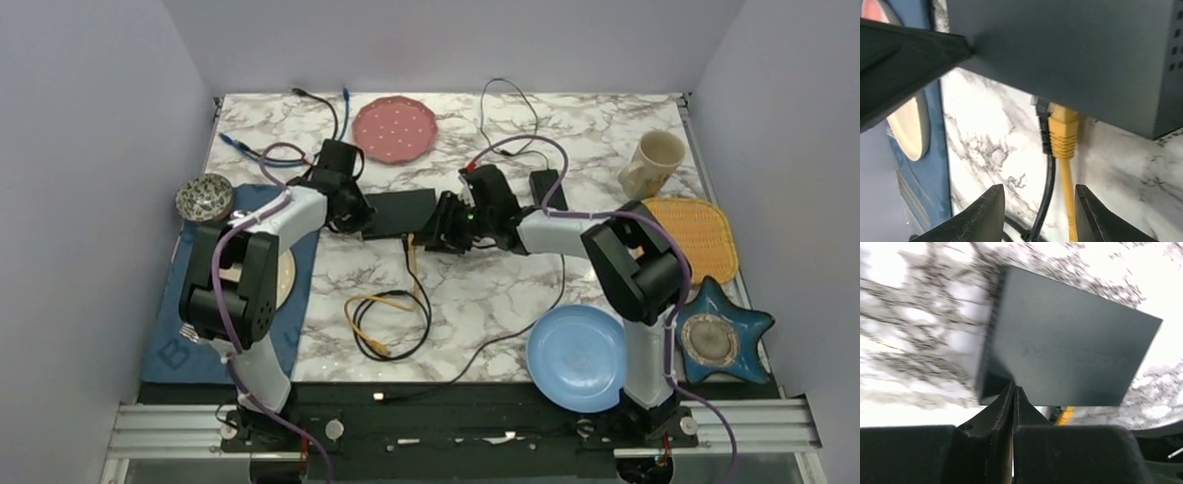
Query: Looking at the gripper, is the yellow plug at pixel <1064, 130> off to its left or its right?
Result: right
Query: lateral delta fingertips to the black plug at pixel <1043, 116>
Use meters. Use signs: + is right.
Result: 0.002
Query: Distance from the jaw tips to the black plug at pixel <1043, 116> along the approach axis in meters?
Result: 0.037
